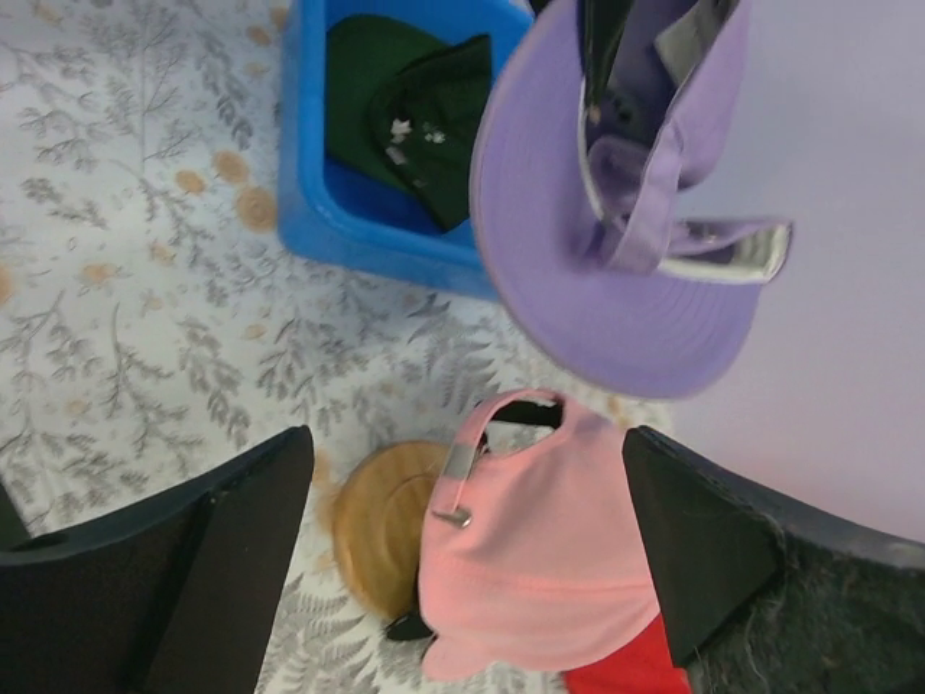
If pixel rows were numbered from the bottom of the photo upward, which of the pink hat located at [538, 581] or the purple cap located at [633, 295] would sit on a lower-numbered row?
The pink hat

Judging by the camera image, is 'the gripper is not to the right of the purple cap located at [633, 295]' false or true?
True

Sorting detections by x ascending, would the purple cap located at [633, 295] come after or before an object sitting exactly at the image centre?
After

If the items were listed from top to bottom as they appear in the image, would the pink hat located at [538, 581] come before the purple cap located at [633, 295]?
No

